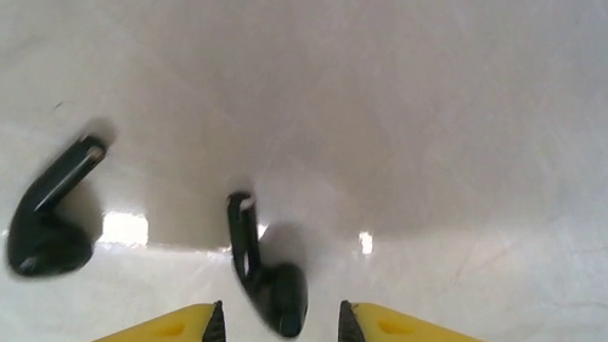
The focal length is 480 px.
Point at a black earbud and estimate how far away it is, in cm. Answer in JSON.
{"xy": [275, 289], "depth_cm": 10.5}
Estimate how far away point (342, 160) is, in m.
0.101
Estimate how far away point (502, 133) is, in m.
0.100
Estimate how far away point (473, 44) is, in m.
0.093
